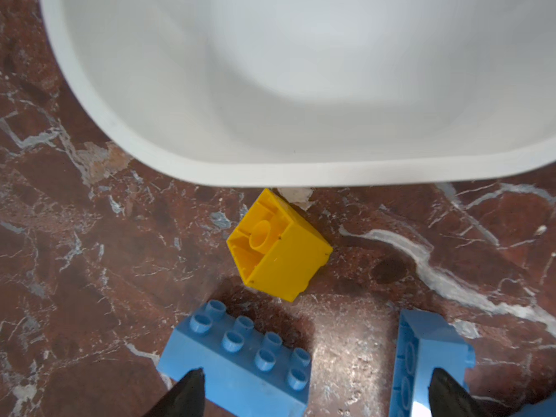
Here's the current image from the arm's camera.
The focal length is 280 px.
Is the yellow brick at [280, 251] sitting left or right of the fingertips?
The lateral correction needed for the yellow brick at [280, 251] is to the left.
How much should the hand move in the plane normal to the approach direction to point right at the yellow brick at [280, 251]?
In the gripper's own frame, pointing the fingers straight at the yellow brick at [280, 251] calls for a shift of 0.013 m left and 0.028 m up.
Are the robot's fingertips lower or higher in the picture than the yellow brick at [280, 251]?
In the picture, the robot's fingertips appear lower than the yellow brick at [280, 251].
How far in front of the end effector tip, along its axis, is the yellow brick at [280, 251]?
To be level with the yellow brick at [280, 251], the gripper must still advance 0.037 m.
